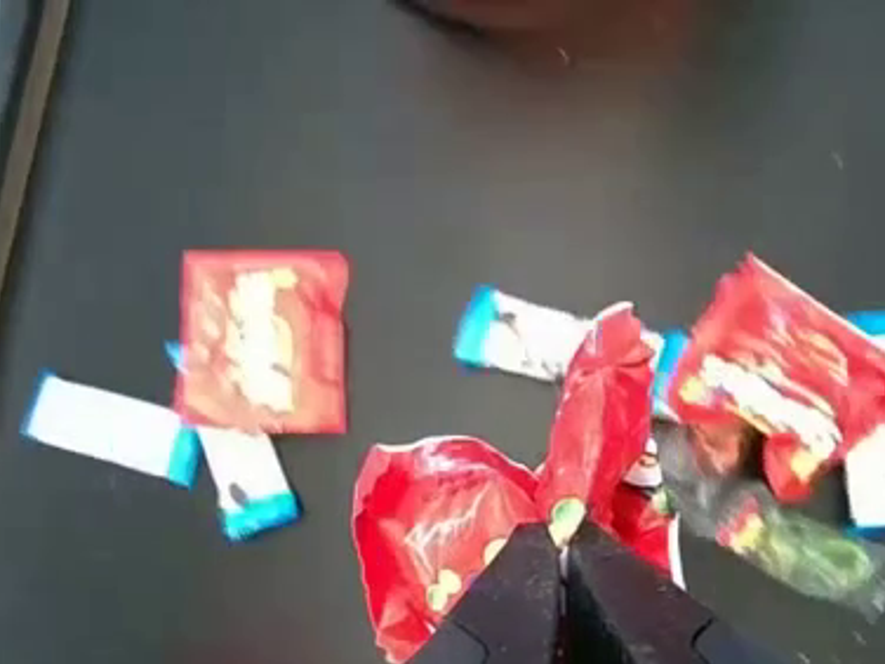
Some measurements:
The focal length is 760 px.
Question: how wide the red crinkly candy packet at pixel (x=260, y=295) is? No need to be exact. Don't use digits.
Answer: seventy-five millimetres

